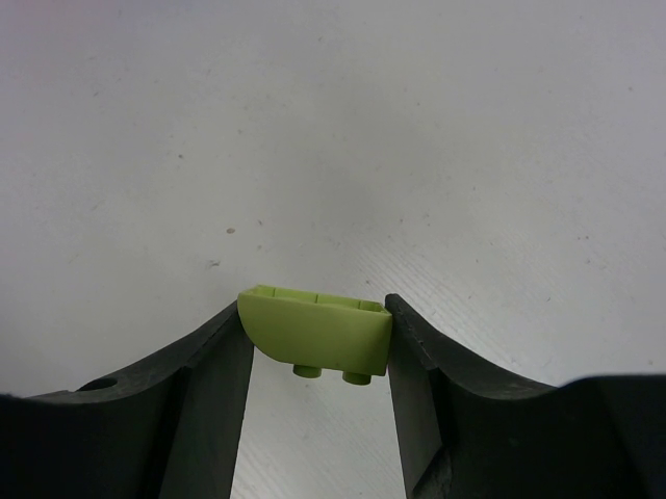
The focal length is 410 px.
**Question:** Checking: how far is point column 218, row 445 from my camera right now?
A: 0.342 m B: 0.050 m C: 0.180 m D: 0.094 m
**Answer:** D

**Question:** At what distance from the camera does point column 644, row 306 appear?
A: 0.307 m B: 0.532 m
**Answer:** A

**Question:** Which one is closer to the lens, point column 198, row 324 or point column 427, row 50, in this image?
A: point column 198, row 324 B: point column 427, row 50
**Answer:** A

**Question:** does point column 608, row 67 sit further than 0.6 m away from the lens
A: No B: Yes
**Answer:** A

